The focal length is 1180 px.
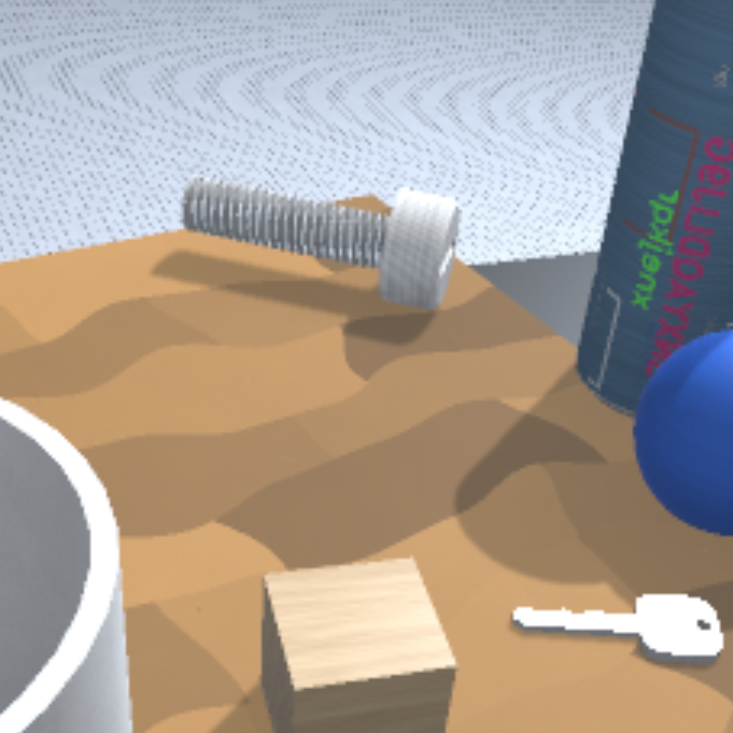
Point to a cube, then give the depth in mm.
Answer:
(353, 673), 227 mm

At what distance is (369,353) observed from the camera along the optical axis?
38.9 cm

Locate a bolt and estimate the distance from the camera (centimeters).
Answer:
[337, 234], 40.9 centimeters

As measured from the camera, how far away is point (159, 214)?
2.46m

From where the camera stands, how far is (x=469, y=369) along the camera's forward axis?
0.39 m

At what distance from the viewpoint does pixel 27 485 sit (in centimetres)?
15.6

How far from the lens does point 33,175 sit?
254.7cm

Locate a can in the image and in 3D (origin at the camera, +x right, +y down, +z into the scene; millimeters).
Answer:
(712, 150), at (93, -57, 317)

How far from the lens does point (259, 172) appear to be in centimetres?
266.7

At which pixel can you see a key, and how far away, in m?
[650,624], 0.286 m
